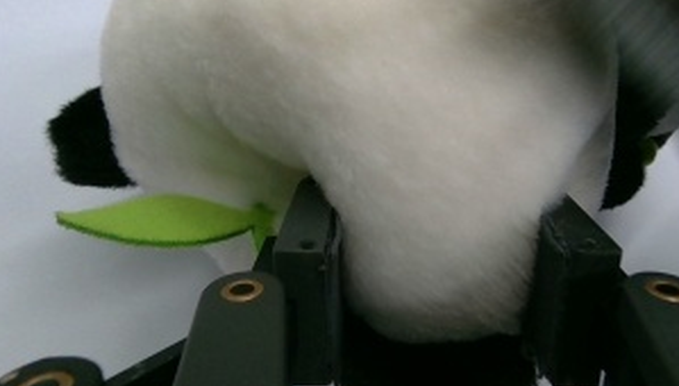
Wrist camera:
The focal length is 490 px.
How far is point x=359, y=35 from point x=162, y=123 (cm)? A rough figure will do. 4 cm
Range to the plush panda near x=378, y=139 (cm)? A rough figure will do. 8 cm
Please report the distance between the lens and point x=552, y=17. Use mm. 77 mm
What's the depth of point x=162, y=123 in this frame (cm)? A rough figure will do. 10 cm
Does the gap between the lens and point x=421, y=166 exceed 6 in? No
